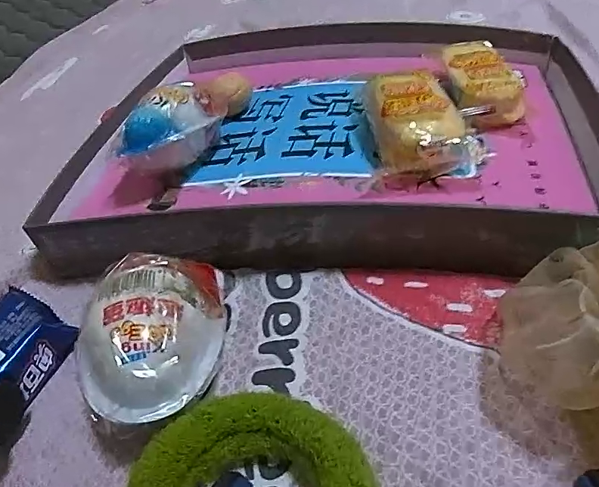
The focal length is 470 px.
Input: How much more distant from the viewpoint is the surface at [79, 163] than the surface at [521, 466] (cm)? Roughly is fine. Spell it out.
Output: sixteen centimetres
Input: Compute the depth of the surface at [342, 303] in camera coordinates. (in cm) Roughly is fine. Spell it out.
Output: eighteen centimetres
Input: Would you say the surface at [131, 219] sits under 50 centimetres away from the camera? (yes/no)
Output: yes
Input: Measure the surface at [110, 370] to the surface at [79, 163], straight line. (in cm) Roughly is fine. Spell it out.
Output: nineteen centimetres
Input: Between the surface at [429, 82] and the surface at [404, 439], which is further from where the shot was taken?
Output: the surface at [429, 82]
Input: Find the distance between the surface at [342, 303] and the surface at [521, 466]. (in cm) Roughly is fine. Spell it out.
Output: nine centimetres
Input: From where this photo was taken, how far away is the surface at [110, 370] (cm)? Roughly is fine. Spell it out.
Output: thirteen centimetres
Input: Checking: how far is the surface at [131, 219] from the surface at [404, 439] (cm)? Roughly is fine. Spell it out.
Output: fifteen centimetres
